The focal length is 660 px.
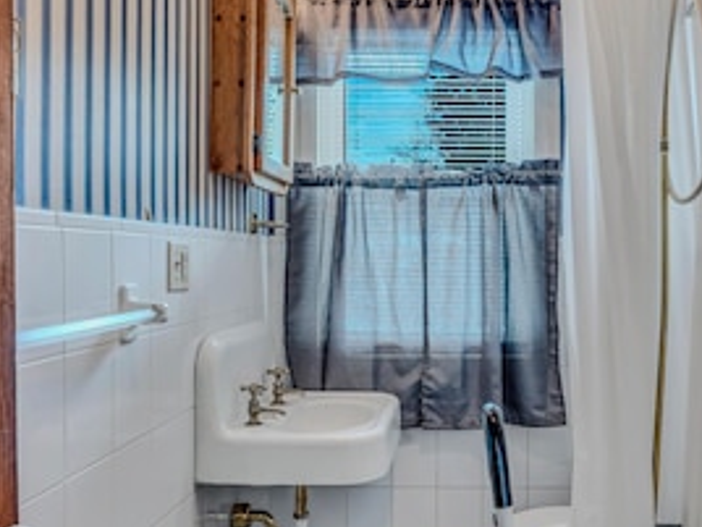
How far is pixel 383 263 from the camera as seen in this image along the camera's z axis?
90.1 inches

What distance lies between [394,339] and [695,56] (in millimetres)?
1329

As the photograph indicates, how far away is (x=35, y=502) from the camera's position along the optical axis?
1.11m

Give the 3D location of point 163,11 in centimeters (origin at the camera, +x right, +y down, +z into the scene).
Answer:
(-41, -58, 165)

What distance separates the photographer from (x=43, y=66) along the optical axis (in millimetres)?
1198

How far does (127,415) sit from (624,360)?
1007 millimetres

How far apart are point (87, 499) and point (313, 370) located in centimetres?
111

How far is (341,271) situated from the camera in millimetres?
2312

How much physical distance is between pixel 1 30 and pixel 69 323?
0.49 metres

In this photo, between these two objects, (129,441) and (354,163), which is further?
(354,163)

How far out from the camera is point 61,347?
1.19 metres

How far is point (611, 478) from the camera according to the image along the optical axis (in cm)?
123

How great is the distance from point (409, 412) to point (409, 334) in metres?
0.27

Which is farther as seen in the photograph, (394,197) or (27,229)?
(394,197)

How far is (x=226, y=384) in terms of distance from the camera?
1832mm

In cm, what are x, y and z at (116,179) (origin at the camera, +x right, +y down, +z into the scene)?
(-44, -16, 141)

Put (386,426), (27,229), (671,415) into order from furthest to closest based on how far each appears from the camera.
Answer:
1. (386,426)
2. (671,415)
3. (27,229)

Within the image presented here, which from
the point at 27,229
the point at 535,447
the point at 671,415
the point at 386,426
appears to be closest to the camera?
the point at 27,229

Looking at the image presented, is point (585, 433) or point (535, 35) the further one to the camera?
point (535, 35)

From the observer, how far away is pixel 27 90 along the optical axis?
1150 mm

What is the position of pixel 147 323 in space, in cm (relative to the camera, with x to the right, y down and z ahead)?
(-37, 12, 135)

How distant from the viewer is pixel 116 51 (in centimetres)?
143

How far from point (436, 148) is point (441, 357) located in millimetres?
743
